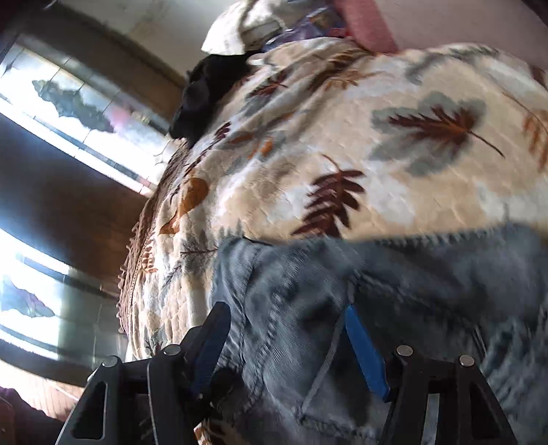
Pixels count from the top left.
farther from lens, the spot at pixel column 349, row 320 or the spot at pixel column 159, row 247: the spot at pixel column 159, row 247
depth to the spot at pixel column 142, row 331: 33.8cm
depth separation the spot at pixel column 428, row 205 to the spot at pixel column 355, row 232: 3.3cm
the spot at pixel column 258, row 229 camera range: 25.8cm
